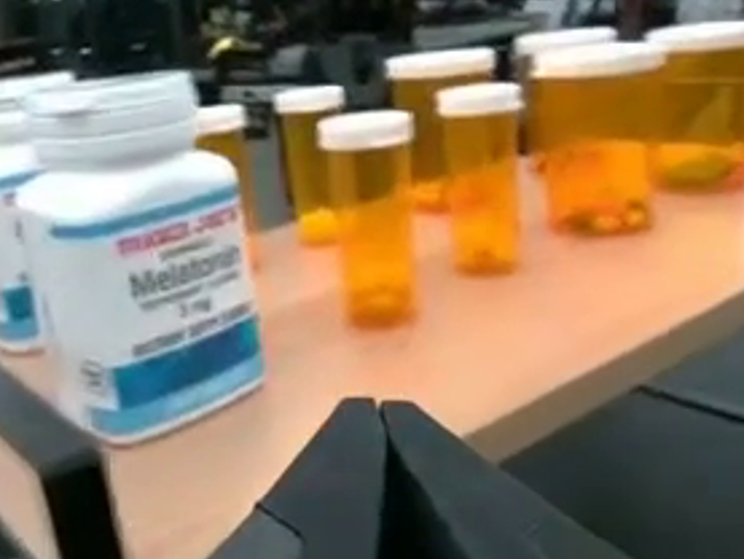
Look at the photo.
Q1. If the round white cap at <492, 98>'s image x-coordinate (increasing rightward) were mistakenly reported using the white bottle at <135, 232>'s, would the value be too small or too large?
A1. too small

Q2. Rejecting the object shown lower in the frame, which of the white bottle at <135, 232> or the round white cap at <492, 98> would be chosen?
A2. the round white cap

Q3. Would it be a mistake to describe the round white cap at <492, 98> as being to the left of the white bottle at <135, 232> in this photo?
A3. yes

